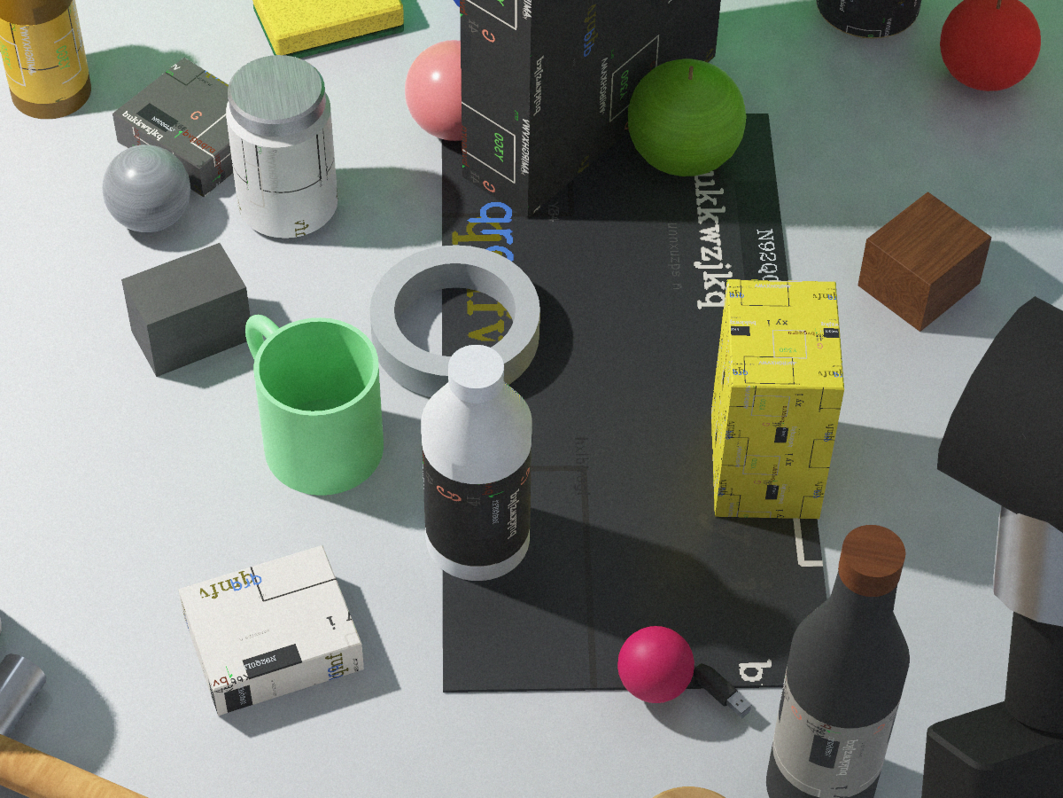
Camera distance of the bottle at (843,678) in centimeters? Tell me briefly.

Maybe 116cm.

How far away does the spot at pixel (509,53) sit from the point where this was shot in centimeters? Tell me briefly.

It's roughly 144cm from the lens.

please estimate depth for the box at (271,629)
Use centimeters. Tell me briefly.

Its depth is about 131cm.

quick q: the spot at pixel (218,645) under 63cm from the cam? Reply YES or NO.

NO.

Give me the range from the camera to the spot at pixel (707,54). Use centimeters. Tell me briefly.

The camera is 162cm from the spot at pixel (707,54).

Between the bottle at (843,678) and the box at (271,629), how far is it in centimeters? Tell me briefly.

Looks like 34cm.

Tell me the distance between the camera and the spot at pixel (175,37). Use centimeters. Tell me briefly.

About 164cm.

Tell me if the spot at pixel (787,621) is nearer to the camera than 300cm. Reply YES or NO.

YES.

